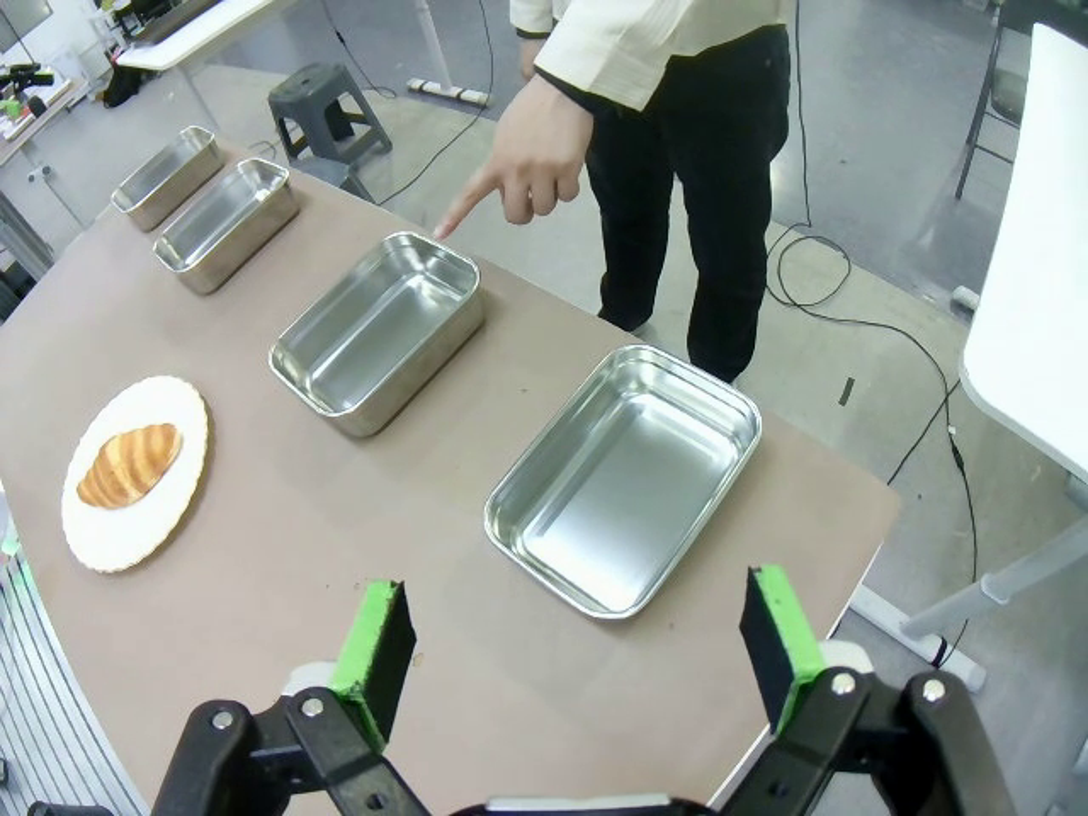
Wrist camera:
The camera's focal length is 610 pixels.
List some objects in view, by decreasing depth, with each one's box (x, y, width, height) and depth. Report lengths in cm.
1. gray plastic stool: [269, 63, 122, 102]; 182.8 cm
2. gray plastic stool: [291, 156, 83, 46]; 147.8 cm
3. white table: [117, 0, 179, 131]; 137.3 cm
4. rectangular metal tray: [153, 158, 146, 136]; 72.7 cm
5. rectangular metal tray: [112, 126, 112, 105]; 72.6 cm
6. rectangular metal tray: [269, 233, 214, 204]; 56.4 cm
7. croissant: [76, 423, 106, 85]; 50.0 cm
8. white plate: [61, 376, 148, 197]; 49.2 cm
9. rectangular metal tray: [484, 345, 278, 274]; 45.4 cm
10. white table: [852, 26, 236, 634]; 44.3 cm

